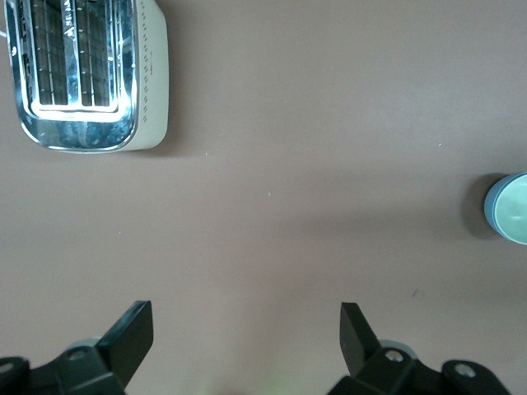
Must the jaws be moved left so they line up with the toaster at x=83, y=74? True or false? True
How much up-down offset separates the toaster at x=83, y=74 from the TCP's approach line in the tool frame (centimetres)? Up: 20.4 cm
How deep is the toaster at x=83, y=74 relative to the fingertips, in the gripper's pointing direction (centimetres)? 26.5 cm
